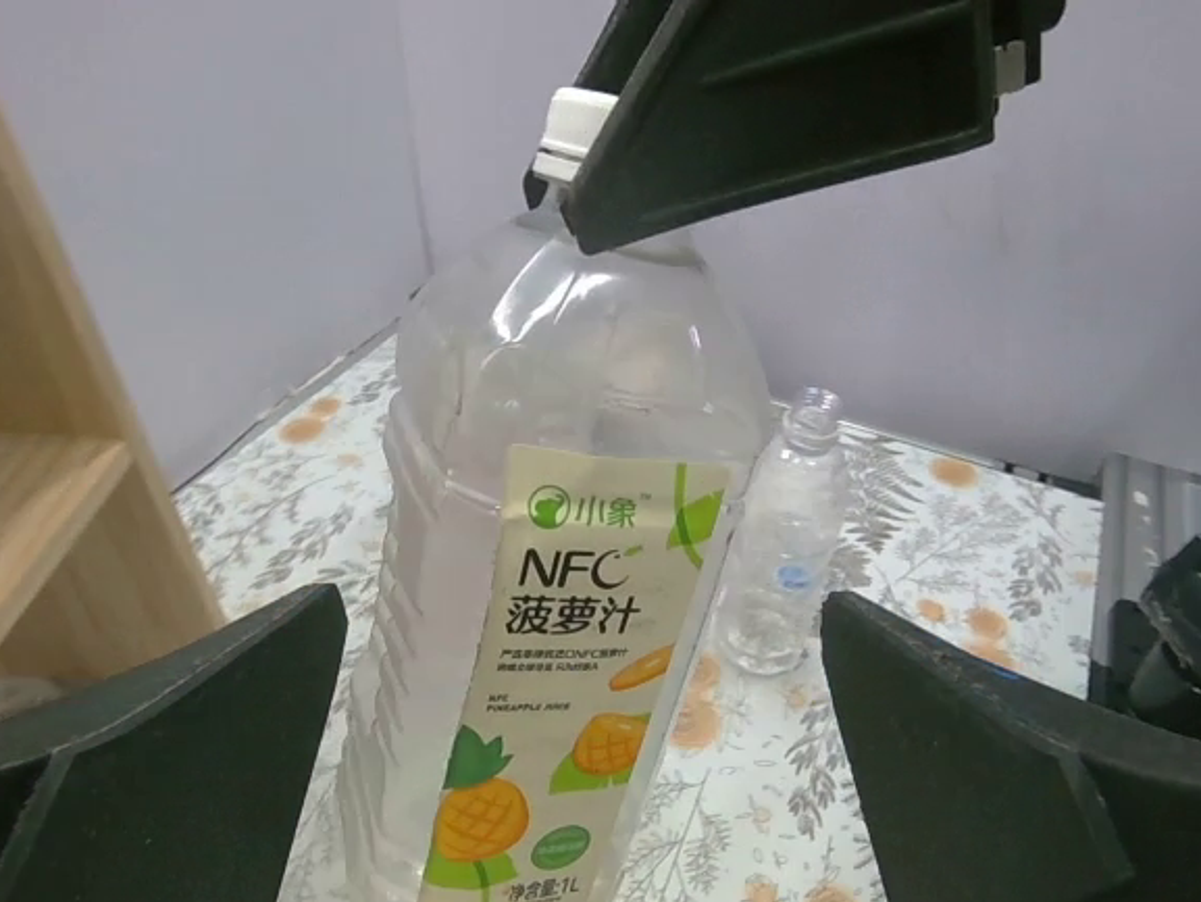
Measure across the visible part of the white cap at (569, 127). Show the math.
Physical size: about 2.1 cm
Edges: (545, 177), (589, 89)
Apparent size = sqrt((589 - 545)^2 + (177 - 89)^2) = 98 px
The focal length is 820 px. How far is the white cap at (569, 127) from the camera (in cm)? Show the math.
Distance from the camera = focal length * physical size / apparent size = 820 * 2.1 / 98 = 17.6 cm
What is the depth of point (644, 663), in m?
0.19
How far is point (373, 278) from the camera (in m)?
0.89
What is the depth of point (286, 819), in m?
0.12
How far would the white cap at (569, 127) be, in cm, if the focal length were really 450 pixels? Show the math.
Distance from the camera = focal length * physical size / apparent size = 450 * 2.1 / 98 = 9.6 cm
